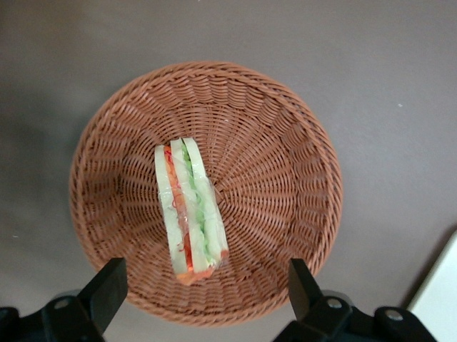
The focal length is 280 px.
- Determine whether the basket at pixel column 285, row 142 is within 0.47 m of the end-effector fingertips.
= yes
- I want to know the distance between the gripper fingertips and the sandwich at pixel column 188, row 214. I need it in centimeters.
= 9.9
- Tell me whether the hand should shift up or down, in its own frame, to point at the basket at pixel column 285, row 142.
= up
